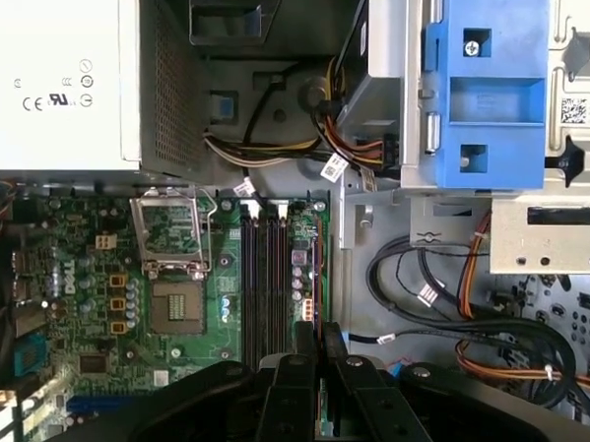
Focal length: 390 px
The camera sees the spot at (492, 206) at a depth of 6.3 inches.
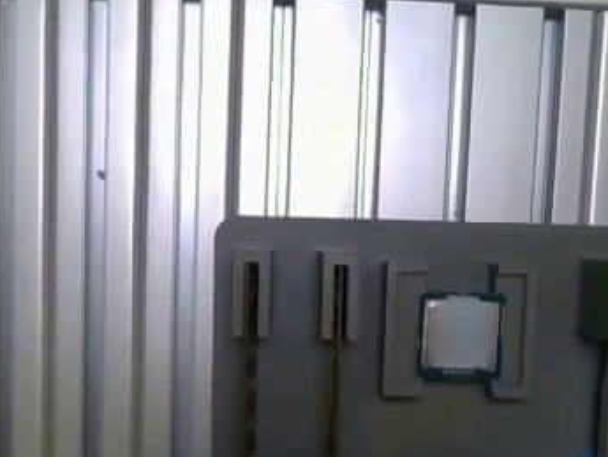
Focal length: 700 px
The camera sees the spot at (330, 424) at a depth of 11.7 inches.
